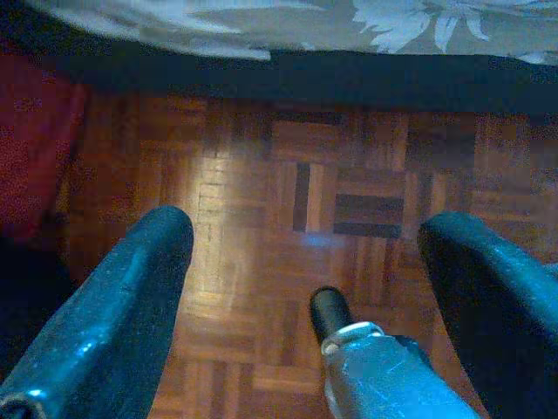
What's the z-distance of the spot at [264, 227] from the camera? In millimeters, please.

approximately 662 mm

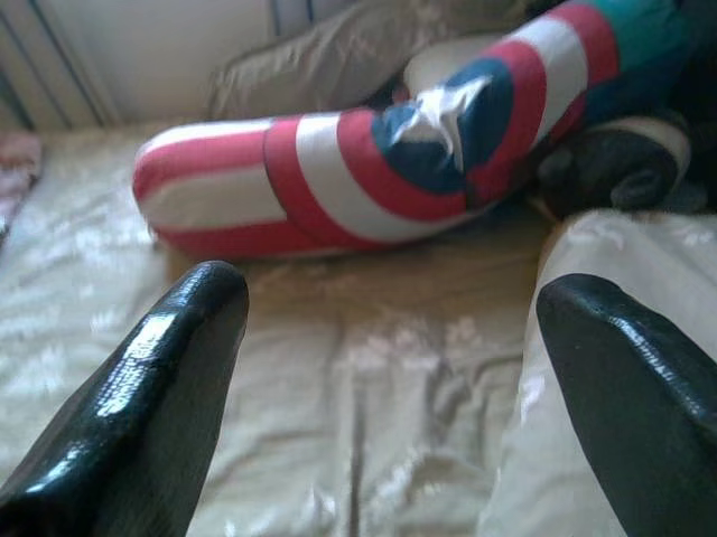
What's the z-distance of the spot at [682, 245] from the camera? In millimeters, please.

approximately 504 mm

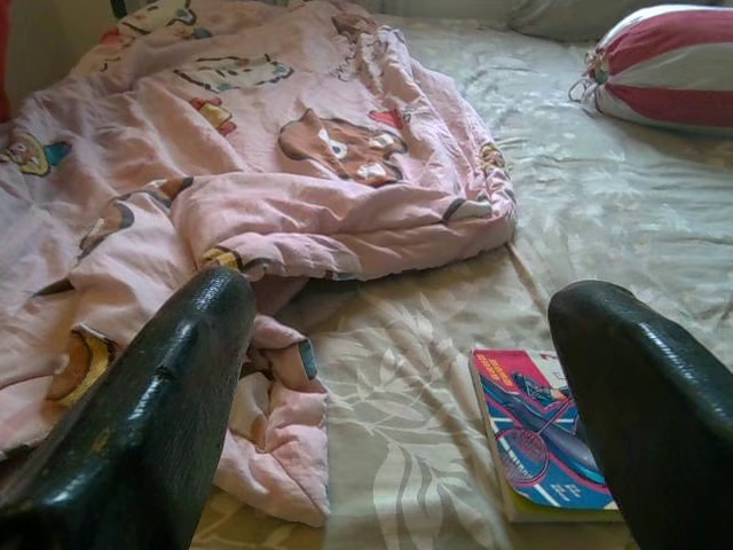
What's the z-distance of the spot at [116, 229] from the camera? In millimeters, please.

approximately 397 mm

